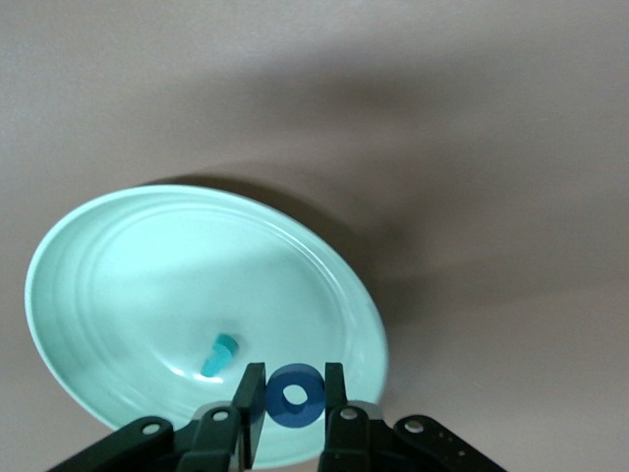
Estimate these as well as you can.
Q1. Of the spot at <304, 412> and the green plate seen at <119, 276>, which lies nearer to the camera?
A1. The spot at <304, 412>.

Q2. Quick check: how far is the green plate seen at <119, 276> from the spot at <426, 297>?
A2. ~171 millimeters.

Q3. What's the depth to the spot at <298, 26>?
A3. ~154 millimeters.

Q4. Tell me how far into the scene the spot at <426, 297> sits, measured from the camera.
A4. ~209 millimeters.

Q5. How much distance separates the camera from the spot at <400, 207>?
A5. ~186 millimeters.

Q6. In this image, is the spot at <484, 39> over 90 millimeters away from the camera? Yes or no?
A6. Yes.

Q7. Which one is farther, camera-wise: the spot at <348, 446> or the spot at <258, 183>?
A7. The spot at <258, 183>.

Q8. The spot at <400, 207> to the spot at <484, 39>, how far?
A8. ~78 millimeters.

